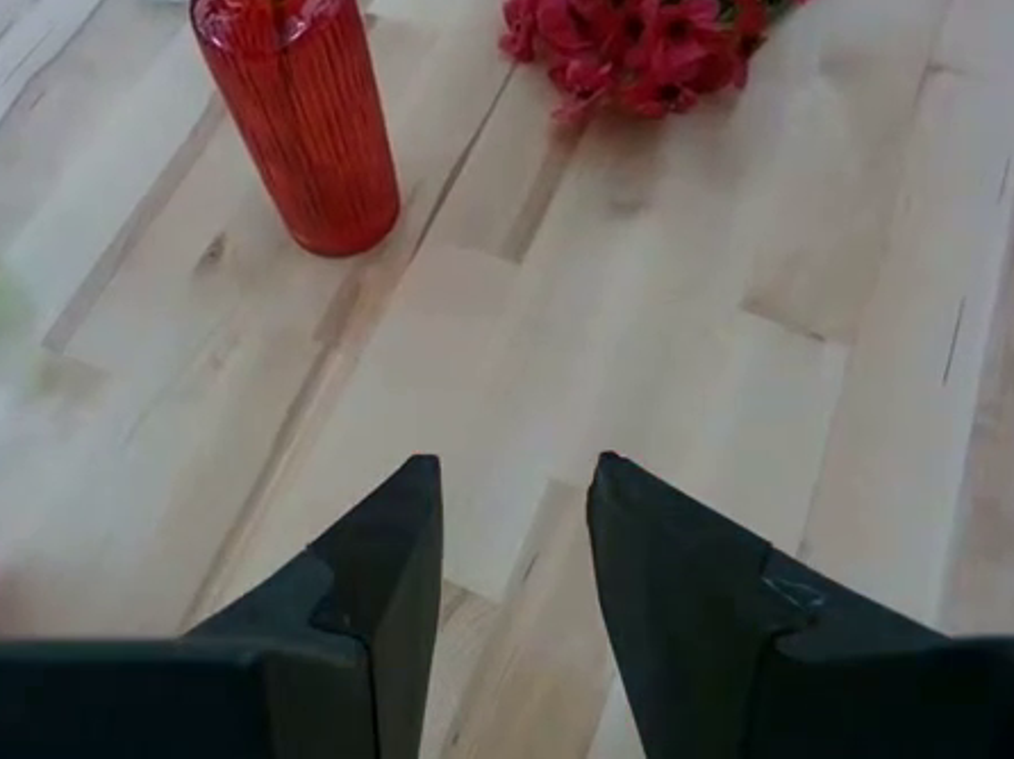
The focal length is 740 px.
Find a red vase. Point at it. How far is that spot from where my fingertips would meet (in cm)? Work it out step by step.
Where the fingertips would meet: at (518, 485), depth ≈ 11.0 cm
Red vase: at (273, 5), depth ≈ 21.6 cm
Forward = object depth - fingertip depth = 21.6 - 11.0 = 10.6 cm
Right of the fingertips ≈ -6.2 cm
Down from the fingertips ≈ -12.3 cm
Distance = √(forward² + right² + down²) = √(10.6² + (-6.2)² + (-12.3)²) = 17.4 cm
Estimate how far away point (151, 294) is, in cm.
31.7
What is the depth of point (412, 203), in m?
0.325
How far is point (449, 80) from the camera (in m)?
0.352
